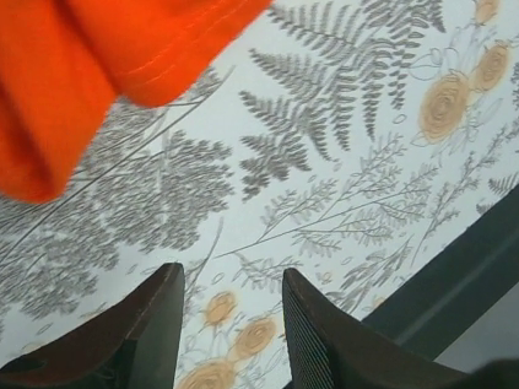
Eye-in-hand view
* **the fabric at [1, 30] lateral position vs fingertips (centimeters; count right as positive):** -6.3
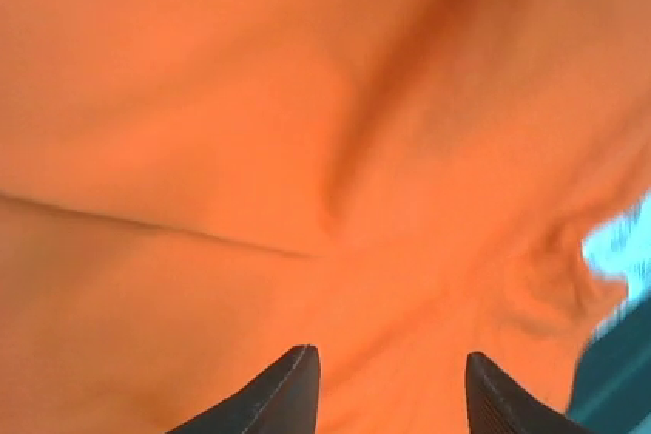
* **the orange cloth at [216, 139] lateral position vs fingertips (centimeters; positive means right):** -5.9
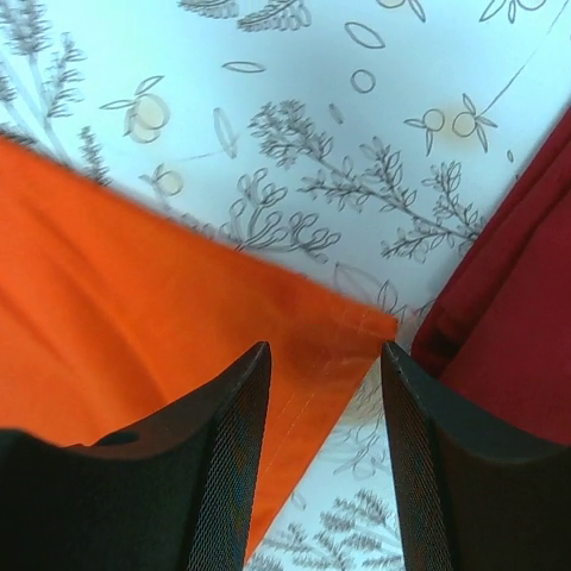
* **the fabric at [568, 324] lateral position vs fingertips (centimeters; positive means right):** 7.0
